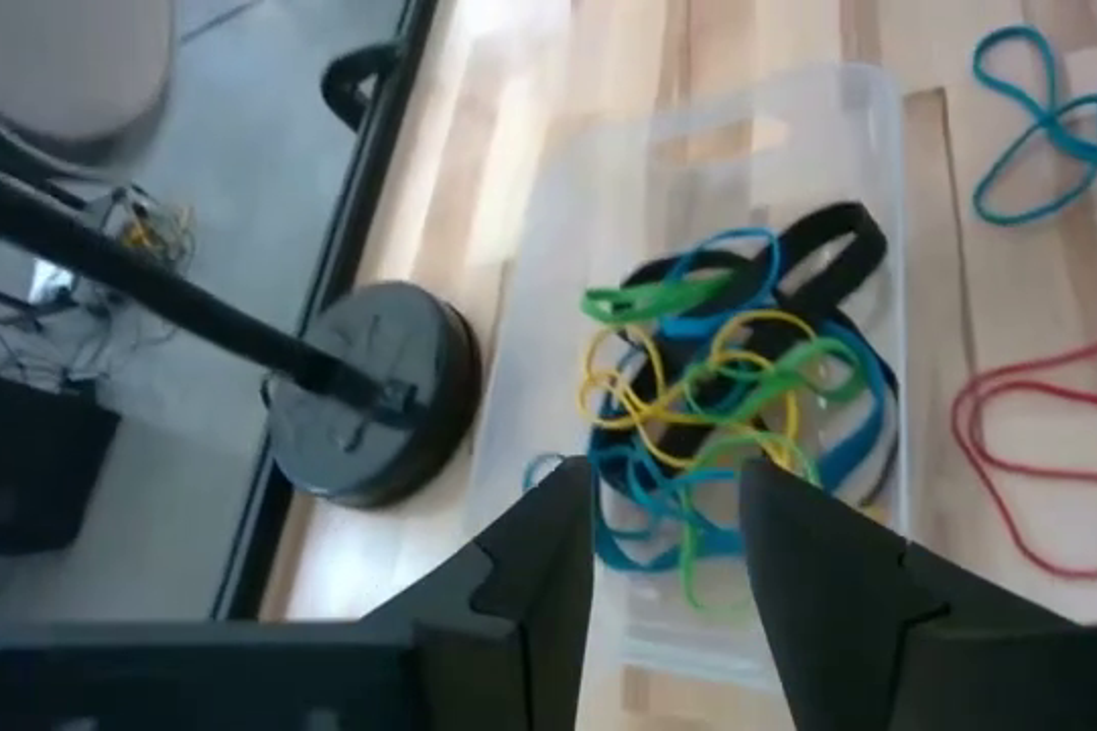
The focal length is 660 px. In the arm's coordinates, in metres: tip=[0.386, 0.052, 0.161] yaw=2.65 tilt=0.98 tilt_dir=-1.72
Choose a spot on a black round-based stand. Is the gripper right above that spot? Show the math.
Black round-based stand: at (356, 459)
Going straight down, the gripper lands at: (839, 634)
Gap right in the image ≈ -0.212 m
Gap up in the image ≈ 0.094 m
Image right, in the arm's axes = (cos(yaw), sin(yaw)) = (cos(2.65), sin(2.65)) = (-0.882, 0.472)
Image up, in the arm's axes = (-sin(yaw), cos(yaw)) = (-0.472, -0.882)
Move = gap right · image right + gap up · image up = -0.212 · (-0.882, 0.472) + 0.094 · (-0.472, -0.882) = (0.143, -0.183) m
Goal = tip + move = (0.386, 0.052) + (0.143, -0.183) = (0.529, -0.131) m
Length of the move = √(0.143² + (-0.183)²) = 0.232 m
Lined up (within 0.02 m)? 0.232 ≥ 0.02, so no
